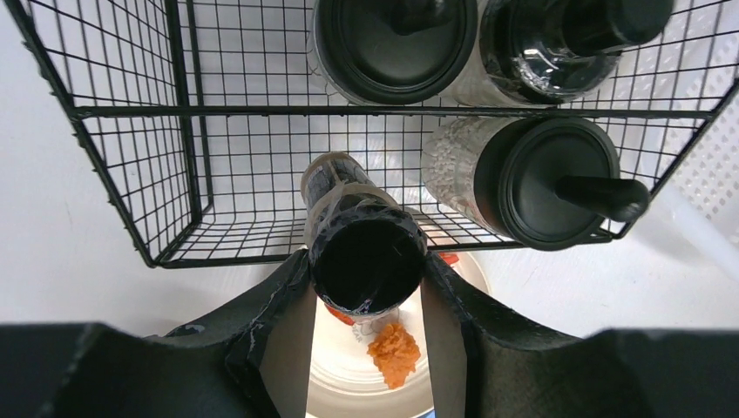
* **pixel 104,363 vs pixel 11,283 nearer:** pixel 104,363
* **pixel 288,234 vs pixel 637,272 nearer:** pixel 288,234
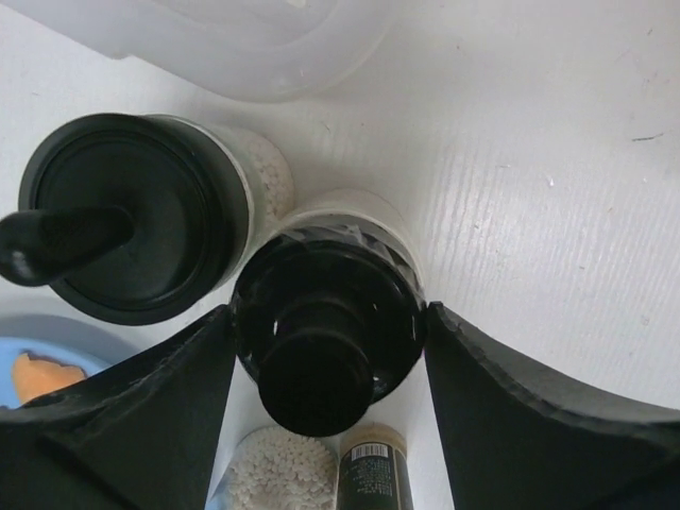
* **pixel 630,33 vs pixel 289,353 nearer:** pixel 289,353
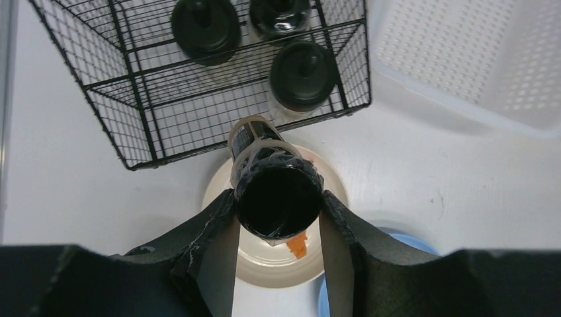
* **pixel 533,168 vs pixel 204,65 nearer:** pixel 204,65
